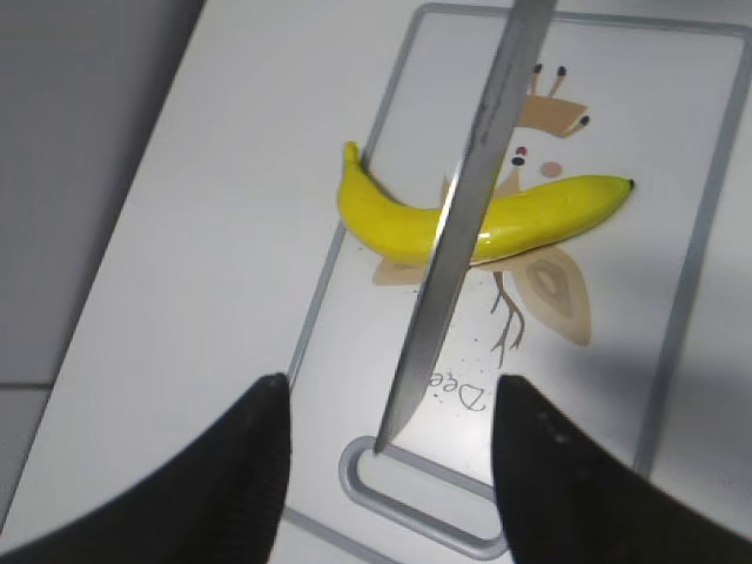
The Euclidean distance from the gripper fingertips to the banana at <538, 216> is 22.2 cm.
